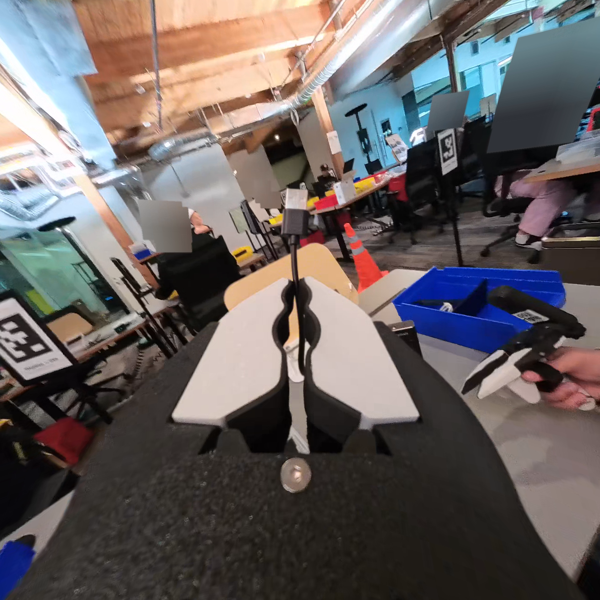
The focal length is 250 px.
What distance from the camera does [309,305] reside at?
10.4 cm

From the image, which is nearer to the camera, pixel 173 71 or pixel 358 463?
pixel 358 463

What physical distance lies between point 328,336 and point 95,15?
4346mm

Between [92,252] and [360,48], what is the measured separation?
245.54 inches

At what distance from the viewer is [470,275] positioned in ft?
2.26

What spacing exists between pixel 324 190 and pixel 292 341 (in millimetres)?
4183

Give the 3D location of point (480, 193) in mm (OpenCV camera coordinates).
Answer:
(2360, -1392, 3292)

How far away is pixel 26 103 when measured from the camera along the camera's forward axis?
2.61m

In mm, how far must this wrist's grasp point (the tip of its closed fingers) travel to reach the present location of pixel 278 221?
4166

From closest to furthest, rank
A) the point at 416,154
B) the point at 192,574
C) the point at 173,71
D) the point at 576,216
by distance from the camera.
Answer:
the point at 192,574 < the point at 576,216 < the point at 416,154 < the point at 173,71

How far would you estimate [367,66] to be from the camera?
446.8 centimetres

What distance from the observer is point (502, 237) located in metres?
2.24

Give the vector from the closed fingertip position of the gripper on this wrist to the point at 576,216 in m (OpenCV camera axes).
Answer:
(1.893, -0.560, 1.580)

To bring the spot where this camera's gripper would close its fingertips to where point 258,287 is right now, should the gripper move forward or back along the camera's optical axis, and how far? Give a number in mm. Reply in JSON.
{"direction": "forward", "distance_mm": 543}

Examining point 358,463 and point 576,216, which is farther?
point 576,216

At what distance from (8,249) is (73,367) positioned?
18.182 feet

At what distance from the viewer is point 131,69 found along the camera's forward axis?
3.04 m

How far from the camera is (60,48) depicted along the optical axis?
1.79 metres

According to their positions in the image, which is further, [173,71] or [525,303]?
[173,71]

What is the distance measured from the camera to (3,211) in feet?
12.86

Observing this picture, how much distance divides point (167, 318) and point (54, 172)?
3190mm

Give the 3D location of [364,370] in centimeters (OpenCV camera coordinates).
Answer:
(1.9, 2.1, 7.6)

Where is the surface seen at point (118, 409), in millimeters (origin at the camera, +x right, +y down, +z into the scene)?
(-1690, 1018, 2346)

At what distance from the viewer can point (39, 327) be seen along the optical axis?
2.575 ft

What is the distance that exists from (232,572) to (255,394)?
0.03m

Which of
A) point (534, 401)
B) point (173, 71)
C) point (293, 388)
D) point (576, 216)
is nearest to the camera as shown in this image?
point (534, 401)

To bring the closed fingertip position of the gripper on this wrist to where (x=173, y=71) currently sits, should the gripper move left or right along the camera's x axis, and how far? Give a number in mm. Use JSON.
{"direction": "left", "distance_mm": 1774}
